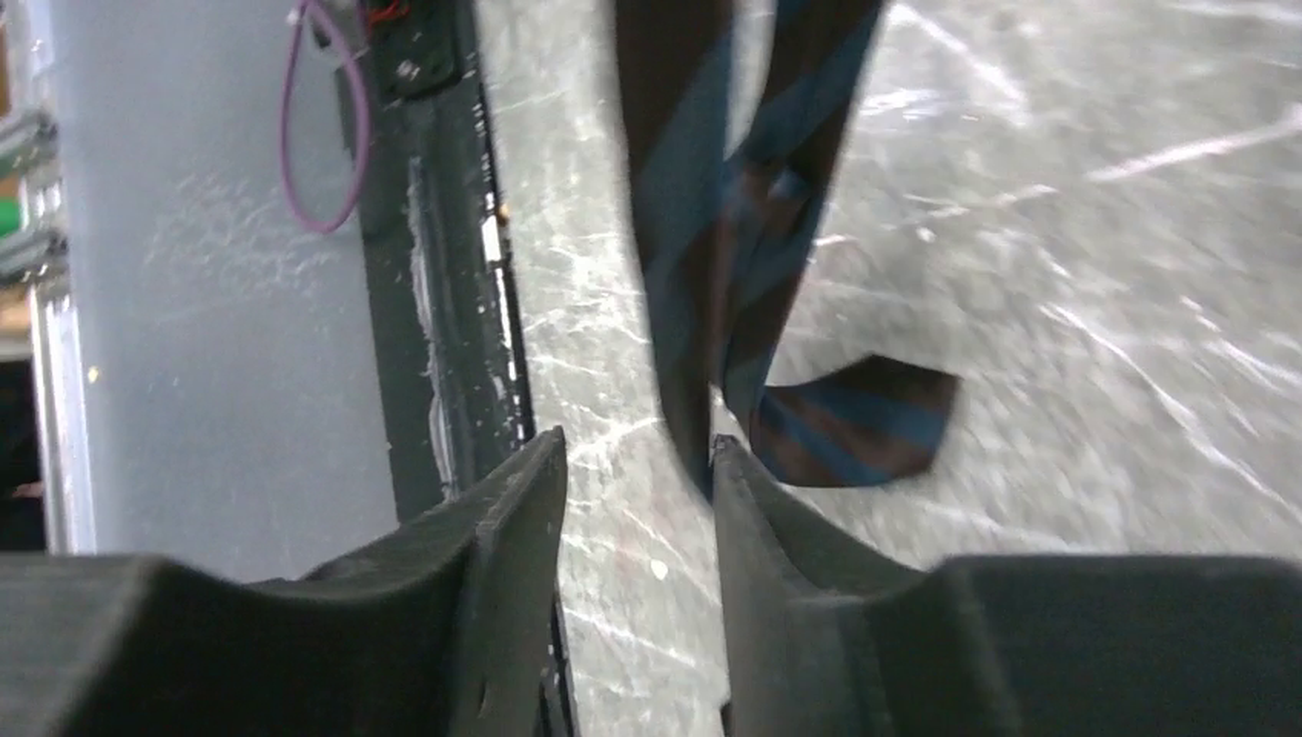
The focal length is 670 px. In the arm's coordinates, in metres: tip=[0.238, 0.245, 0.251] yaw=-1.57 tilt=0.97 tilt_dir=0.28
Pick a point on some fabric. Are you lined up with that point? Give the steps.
Fabric: pixel (843, 430)
Where the gripper would land, going straight down: (817, 417)
Error right in the picture ~ 0.014 m
Error up in the picture ~ -0.007 m
Picture right, in the arm's axes = (cos(yaw), sin(yaw)) = (cos(-1.57), sin(-1.57)) = (0.001, -1.000)
Picture up, in the arm's axes = (-sin(yaw), cos(yaw)) = (1.000, 0.001)
Move = error right * picture right + error up * picture up = 0.014 * (0.001, -1.000) + (-0.007) * (1.000, 0.001) = (-0.007, -0.014) m
Target = tip + move = (0.238, 0.245) + (-0.007, -0.014) = (0.231, 0.231) m
Length of the move = sqrt((-0.007)**2 + (-0.014)**2) = 0.016 m
Lined up (within 0.02 m)? 0.016 < 0.02, so yes
